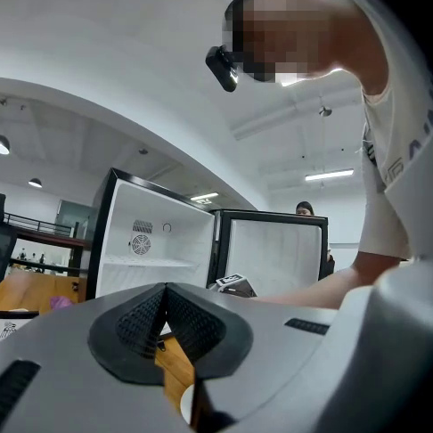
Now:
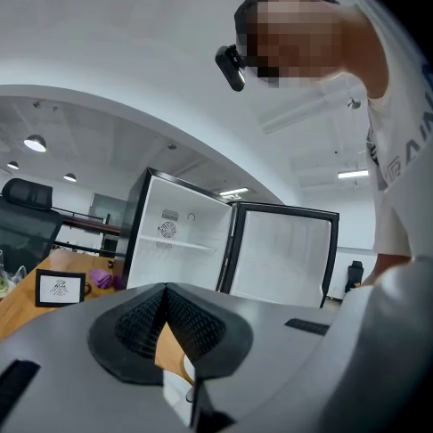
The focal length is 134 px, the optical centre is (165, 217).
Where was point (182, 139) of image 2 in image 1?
[154, 143]
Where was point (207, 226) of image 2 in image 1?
[185, 238]
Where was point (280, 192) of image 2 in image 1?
[249, 196]
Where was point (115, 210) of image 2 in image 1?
[84, 218]
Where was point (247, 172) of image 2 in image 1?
[218, 177]
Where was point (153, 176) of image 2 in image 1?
[120, 180]
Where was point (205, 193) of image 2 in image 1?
[181, 200]
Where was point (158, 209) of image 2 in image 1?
[128, 221]
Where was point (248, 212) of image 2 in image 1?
[233, 221]
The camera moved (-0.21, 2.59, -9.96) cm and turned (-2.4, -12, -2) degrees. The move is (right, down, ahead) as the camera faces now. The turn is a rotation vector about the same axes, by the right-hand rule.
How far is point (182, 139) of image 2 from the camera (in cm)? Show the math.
Same point in image 1: (154, 143)
Lens distortion: too large to triangulate
Estimated depth ≈ 146.6 cm
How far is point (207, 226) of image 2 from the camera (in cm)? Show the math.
Same point in image 1: (185, 238)
Lens distortion: small
With the camera's turn undone = (185, 238) rotated by (2.4, 12, 2) degrees = (214, 234)
Shift in y = 234 − 226 = 8 px, too small to triangulate
Estimated depth ≈ 65.1 cm
